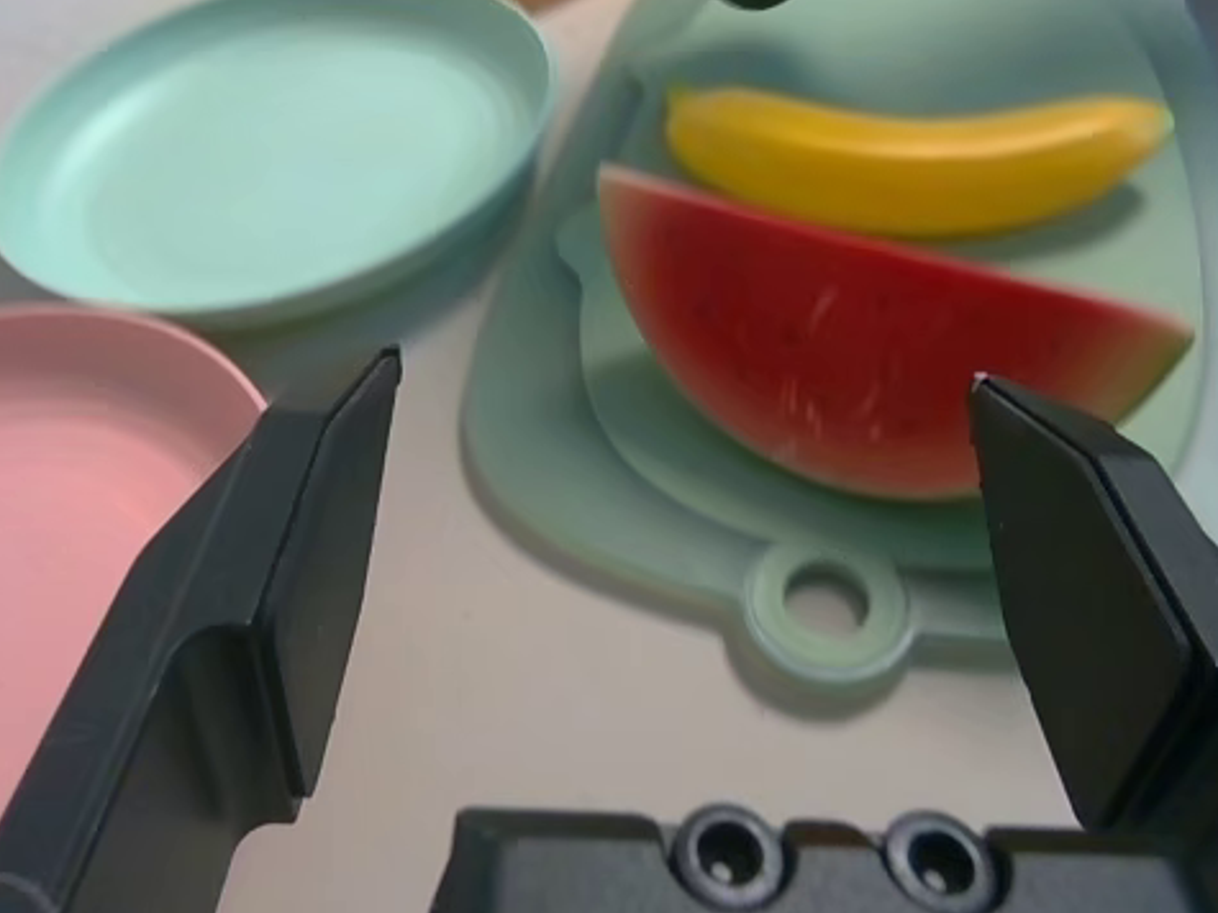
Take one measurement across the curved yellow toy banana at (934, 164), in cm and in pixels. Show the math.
Physical size ≈ 13.2 cm
Edge pixels: (677, 158), (1131, 170)
Size in the image = sqrt((1131 - 677)^2 + (170 - 158)^2) = 454 px
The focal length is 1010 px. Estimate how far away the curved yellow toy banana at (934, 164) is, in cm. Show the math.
Depth = focal length * physical size / size in the image = 1010 * 13.2 / 454 = 29.4 cm
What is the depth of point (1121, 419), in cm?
18.8
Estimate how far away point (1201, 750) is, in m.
0.08
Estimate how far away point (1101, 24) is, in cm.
35.9
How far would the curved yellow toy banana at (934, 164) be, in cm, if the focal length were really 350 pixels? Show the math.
Depth = focal length * physical size / size in the image = 350 * 13.2 / 454 = 10.2 cm
